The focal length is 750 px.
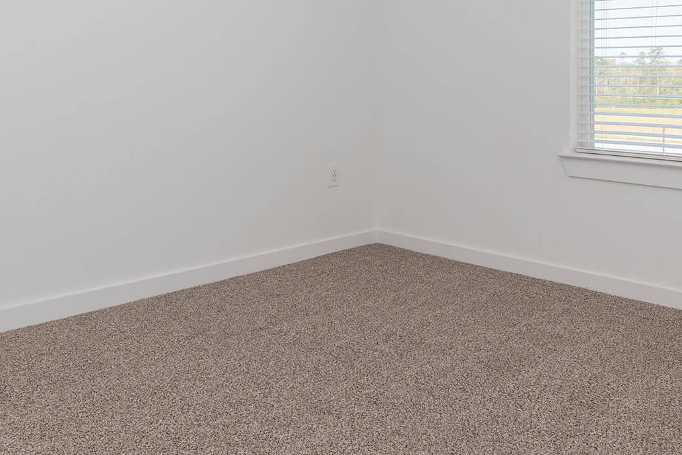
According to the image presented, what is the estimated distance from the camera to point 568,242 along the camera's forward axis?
3400 millimetres

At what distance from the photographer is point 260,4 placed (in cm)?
346

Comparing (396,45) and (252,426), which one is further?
(396,45)

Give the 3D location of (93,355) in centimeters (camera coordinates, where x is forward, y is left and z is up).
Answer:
(261, 81, -40)

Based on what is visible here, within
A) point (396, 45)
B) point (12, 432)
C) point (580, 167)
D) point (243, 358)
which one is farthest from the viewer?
point (396, 45)

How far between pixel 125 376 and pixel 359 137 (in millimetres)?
2020

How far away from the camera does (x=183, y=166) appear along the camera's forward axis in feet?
10.8

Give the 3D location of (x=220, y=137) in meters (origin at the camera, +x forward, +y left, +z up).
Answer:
(3.40, 0.54, 0.42)

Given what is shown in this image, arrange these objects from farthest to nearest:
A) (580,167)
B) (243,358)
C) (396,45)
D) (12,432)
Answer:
(396,45), (580,167), (243,358), (12,432)

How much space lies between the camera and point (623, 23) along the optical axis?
10.1 feet

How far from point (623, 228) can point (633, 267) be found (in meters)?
0.16

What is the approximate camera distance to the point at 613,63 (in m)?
3.14

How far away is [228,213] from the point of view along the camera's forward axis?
11.5 feet

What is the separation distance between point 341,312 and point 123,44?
1.39 m

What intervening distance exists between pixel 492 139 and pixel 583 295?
86 cm

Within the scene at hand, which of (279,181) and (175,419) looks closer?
(175,419)

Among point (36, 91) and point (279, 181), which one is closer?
point (36, 91)

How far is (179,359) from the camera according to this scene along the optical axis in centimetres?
258

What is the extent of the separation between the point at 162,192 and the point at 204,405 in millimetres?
1243

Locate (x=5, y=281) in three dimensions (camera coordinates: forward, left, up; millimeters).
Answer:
(2831, 1208, -176)

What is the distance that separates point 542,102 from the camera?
11.0 ft

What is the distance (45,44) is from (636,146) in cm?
242

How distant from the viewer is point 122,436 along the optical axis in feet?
6.74
